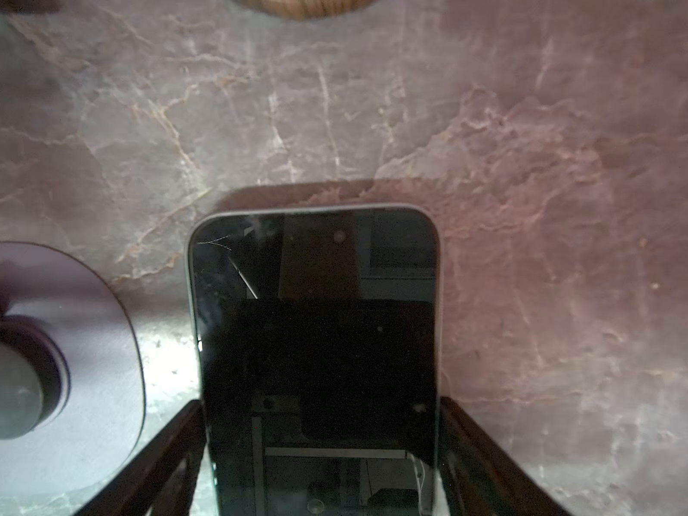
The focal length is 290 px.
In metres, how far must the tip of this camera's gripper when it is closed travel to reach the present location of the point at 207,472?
0.042

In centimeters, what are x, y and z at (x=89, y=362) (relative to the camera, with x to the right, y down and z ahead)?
(-8.3, 3.2, 8.7)

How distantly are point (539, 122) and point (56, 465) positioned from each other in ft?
0.614

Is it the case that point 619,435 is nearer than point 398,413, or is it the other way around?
point 398,413

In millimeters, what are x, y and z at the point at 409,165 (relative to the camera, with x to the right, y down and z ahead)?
(19, -26, 87)

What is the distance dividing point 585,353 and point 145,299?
14.3cm

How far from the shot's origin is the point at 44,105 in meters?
0.074

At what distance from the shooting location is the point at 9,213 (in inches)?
3.05

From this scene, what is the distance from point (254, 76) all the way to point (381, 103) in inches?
1.44

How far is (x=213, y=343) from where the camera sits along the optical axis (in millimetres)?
81

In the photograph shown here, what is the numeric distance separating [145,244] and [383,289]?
0.072 m

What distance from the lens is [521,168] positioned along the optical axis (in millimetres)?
91

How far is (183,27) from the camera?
0.074 m

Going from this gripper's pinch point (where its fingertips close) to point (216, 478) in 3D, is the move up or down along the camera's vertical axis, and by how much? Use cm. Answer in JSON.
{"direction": "down", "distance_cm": 1.7}

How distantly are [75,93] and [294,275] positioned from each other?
0.260 ft

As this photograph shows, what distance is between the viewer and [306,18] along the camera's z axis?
7.7cm

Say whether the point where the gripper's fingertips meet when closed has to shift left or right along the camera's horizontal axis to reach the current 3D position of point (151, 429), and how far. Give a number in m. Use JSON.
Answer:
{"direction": "left", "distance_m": 0.055}

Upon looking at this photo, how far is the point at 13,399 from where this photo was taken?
8.1 centimetres

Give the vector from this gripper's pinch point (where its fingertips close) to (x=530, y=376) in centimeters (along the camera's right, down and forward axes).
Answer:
(7.1, -1.2, 0.8)

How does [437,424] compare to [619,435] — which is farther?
[619,435]

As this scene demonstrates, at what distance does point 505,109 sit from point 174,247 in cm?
10.5

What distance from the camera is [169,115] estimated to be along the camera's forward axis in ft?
0.255

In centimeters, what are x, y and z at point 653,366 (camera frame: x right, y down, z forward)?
(10.1, 3.3, 10.7)

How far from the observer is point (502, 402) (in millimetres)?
104
